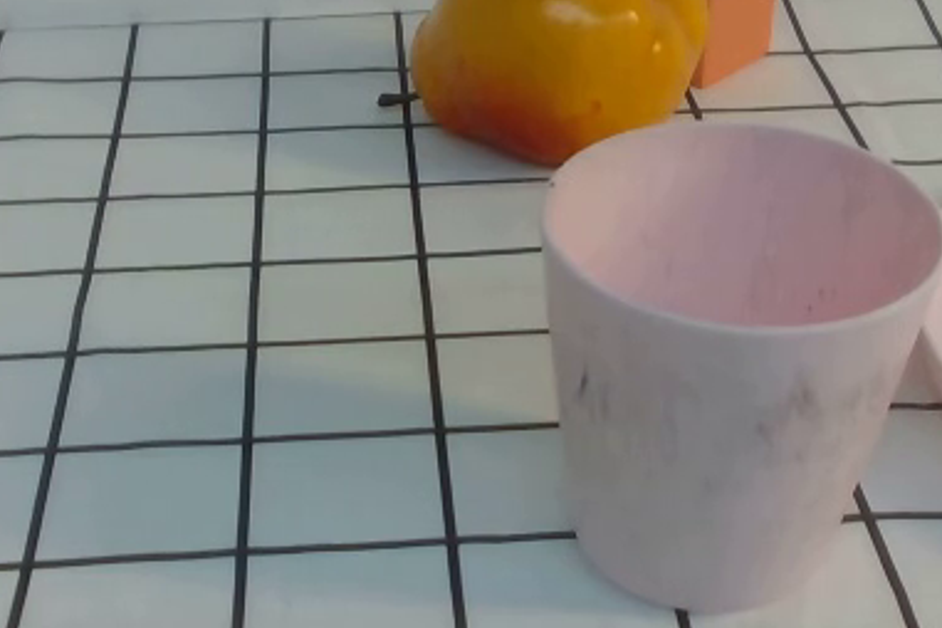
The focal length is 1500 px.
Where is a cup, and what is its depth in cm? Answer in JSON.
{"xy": [742, 389], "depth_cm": 27.3}
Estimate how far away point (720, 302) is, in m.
0.34
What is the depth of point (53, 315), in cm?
41.6
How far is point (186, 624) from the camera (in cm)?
32.7
